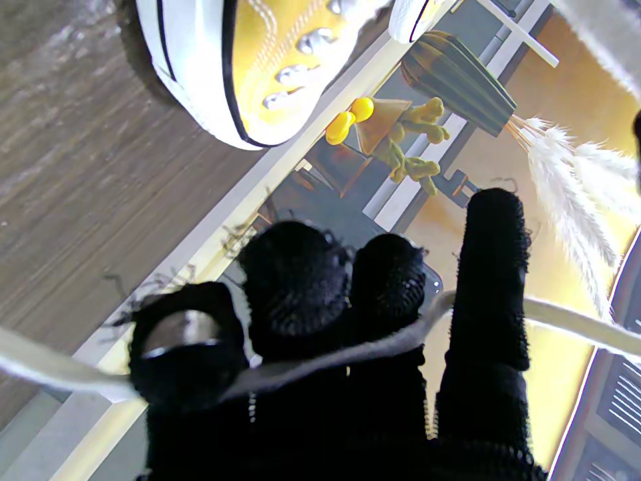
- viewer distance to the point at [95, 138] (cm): 15.0
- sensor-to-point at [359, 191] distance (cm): 47.5
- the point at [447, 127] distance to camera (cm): 50.4
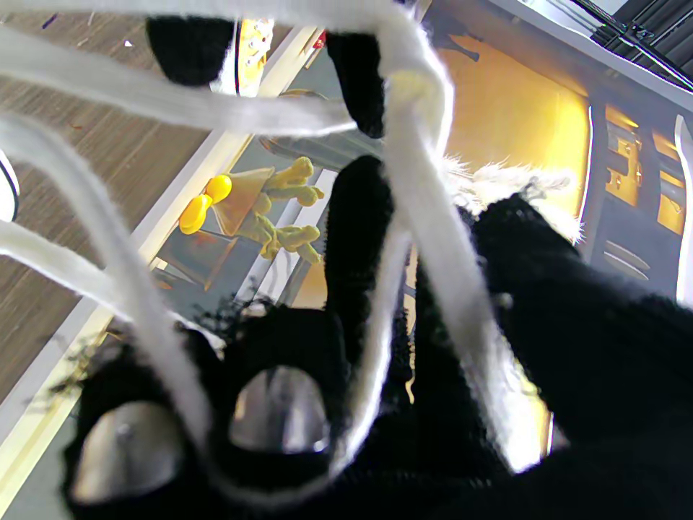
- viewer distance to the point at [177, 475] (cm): 5.4
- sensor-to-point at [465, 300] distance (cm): 7.2
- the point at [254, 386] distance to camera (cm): 6.0
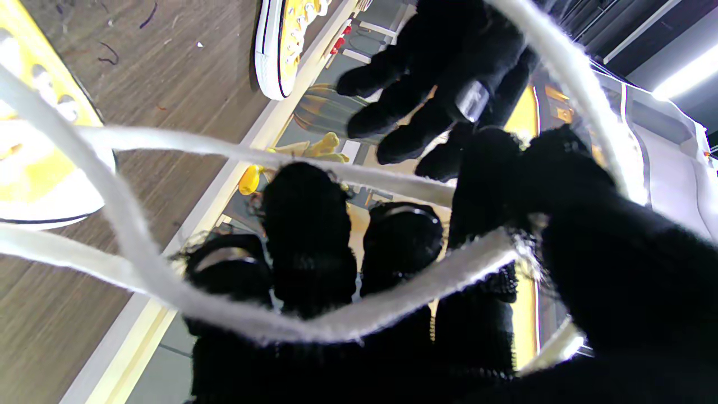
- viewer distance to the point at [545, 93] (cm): 76.8
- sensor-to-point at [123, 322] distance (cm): 33.7
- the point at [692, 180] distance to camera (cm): 74.0
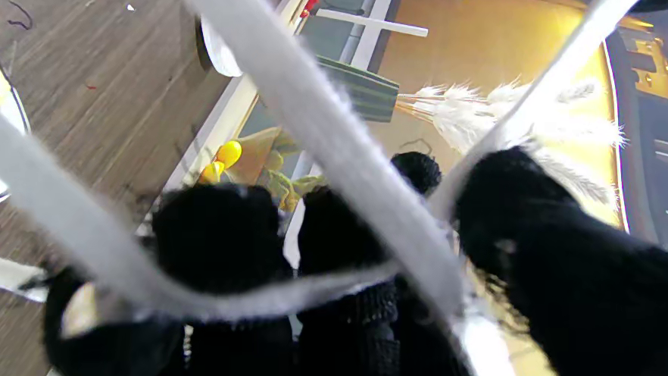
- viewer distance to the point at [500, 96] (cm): 64.8
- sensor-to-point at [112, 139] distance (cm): 33.3
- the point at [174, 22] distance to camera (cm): 38.7
